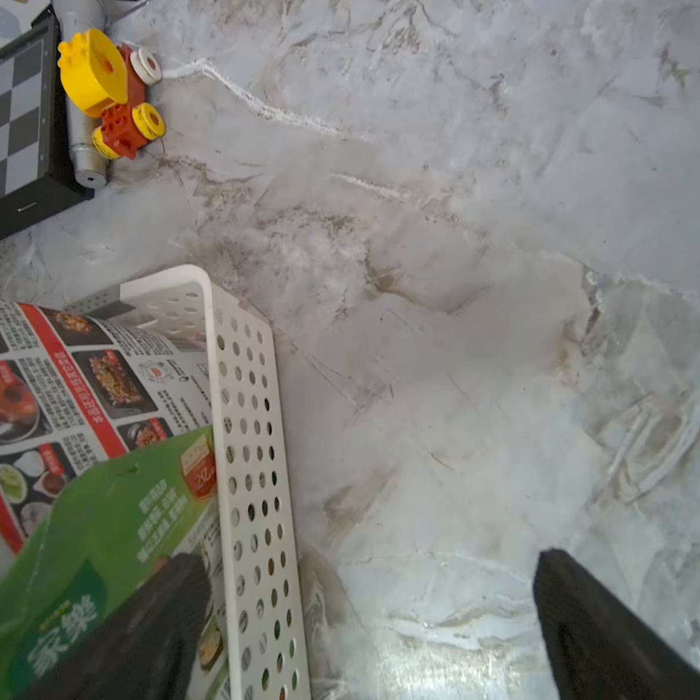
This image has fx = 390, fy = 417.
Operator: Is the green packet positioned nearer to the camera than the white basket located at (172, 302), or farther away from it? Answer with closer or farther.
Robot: closer
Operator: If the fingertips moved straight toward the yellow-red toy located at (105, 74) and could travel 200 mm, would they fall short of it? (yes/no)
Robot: yes
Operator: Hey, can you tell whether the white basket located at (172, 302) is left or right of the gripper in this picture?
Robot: left
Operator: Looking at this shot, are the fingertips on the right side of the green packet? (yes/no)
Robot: yes
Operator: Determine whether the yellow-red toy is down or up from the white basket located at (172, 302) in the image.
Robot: up
